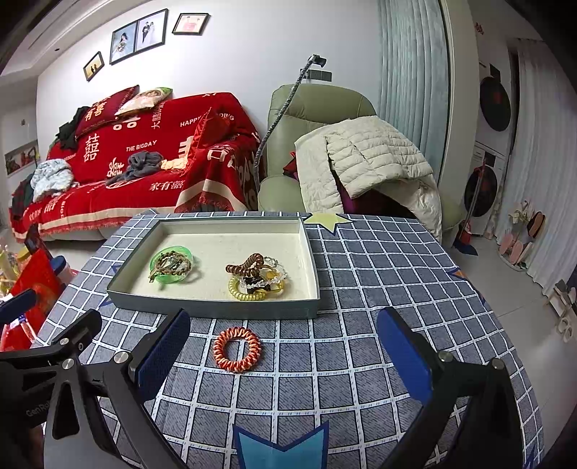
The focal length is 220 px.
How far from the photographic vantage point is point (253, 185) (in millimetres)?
1192

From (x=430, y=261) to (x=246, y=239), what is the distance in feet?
1.167

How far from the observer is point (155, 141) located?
1.331 m

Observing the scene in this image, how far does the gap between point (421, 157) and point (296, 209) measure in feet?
1.749

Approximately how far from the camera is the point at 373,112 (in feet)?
3.923

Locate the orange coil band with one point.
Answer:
(236, 349)

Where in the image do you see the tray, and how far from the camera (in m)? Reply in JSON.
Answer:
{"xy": [212, 308], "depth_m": 0.242}

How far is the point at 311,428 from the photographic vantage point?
14.8cm

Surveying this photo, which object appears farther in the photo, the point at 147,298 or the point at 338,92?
the point at 338,92

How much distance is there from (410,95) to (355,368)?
1.508 meters

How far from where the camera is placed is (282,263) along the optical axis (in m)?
0.349

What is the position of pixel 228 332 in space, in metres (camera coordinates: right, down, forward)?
(-0.059, 0.095, 0.228)

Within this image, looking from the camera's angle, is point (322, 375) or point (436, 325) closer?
point (322, 375)

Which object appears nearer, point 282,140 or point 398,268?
point 398,268

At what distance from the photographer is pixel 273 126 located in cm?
76.7

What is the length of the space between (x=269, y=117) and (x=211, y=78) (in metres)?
0.808

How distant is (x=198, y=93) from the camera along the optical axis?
1.410 metres

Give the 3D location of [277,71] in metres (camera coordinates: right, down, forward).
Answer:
(-0.036, -1.368, 1.346)

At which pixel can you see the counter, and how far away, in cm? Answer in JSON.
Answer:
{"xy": [378, 274], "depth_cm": 33.1}

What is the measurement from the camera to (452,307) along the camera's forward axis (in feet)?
0.853
